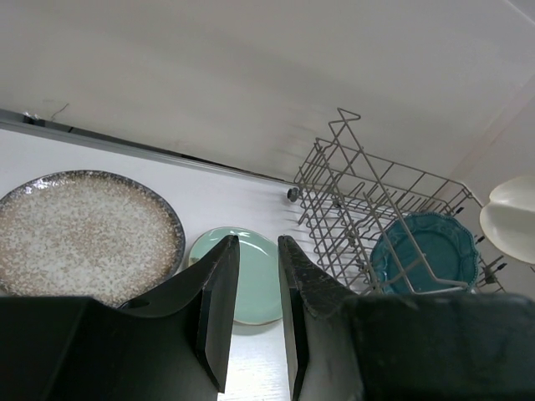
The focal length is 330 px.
The mint green plate at pixel (259, 307) lies roughly 412 mm from the fingertips.
The distance between the lens and the speckled beige plate at pixel (84, 233) is 499 mm.
For the fingers to line up with the speckled beige plate at pixel (84, 233), the hand should shift 278 mm to the left.
